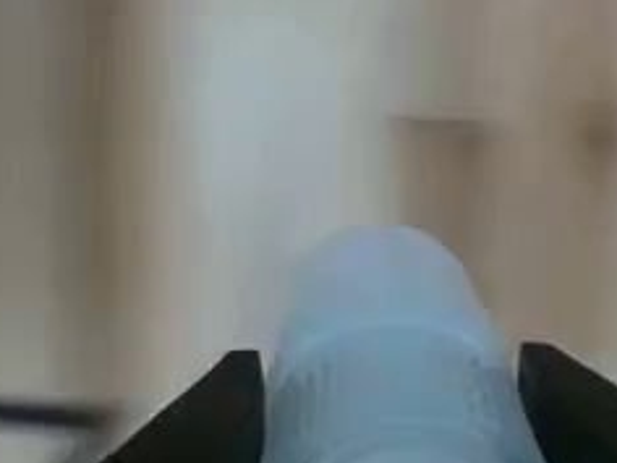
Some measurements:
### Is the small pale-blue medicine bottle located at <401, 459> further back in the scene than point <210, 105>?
no

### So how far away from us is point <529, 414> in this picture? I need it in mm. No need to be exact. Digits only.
93

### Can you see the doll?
no

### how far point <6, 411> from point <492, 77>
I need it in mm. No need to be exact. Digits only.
227

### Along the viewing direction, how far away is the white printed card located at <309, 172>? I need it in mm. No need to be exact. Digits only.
white printed card not visible

